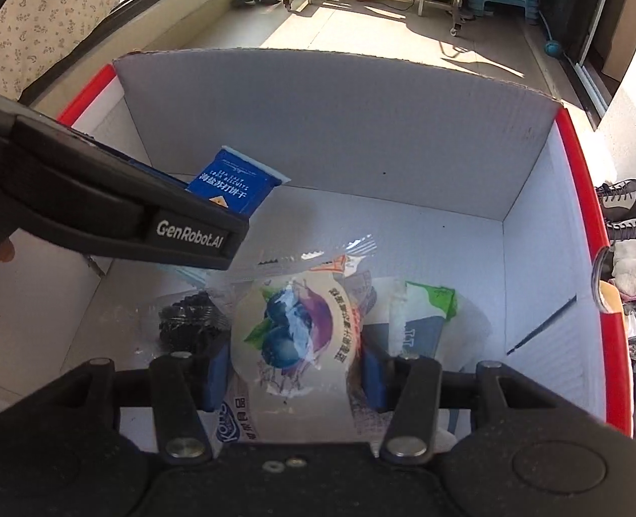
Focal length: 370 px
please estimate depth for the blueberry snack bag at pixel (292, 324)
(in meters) About 0.121 m.
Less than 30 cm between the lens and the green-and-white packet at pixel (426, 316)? Yes.
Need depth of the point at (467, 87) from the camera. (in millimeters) About 173 mm.
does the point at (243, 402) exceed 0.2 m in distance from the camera No.
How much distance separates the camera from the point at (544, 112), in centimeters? About 16.8 cm.
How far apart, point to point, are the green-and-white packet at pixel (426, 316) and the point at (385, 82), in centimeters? About 12.2 cm.
